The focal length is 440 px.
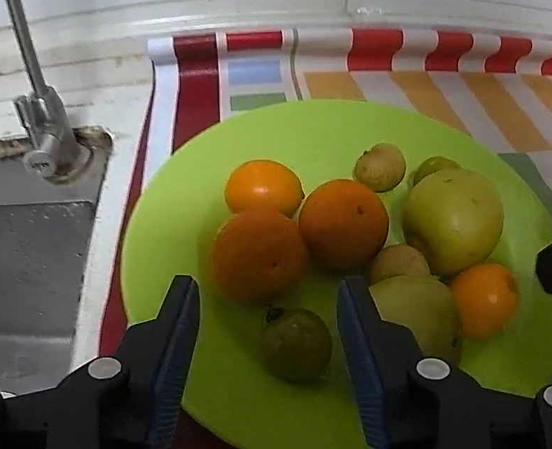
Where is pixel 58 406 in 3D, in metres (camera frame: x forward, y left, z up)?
(0.067, 0.039, -0.034)

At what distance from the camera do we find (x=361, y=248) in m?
0.185

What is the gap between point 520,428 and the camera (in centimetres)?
6.7

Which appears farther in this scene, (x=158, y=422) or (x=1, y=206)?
(x=1, y=206)

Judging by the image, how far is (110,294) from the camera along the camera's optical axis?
0.200m

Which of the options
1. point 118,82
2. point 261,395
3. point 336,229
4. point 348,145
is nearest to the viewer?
point 261,395

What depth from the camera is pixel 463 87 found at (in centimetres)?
32.5

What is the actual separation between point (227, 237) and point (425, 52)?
25.4 cm

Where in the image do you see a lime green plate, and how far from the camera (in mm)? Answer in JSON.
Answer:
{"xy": [202, 169], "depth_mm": 231}

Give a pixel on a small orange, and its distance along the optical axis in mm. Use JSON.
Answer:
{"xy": [485, 298], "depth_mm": 163}

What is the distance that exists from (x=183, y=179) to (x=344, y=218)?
90 millimetres

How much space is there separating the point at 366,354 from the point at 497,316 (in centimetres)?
10.2

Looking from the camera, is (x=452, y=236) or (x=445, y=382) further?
(x=452, y=236)

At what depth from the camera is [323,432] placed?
145 mm

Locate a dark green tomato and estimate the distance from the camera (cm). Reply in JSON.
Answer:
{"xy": [296, 344], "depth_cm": 15.5}

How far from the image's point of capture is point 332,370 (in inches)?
6.69

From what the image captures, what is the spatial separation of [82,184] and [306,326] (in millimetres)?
192

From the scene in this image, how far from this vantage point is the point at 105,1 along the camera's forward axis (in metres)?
0.283

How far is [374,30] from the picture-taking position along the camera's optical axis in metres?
0.305

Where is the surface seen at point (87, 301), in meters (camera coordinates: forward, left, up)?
(0.199, 0.092, -0.040)
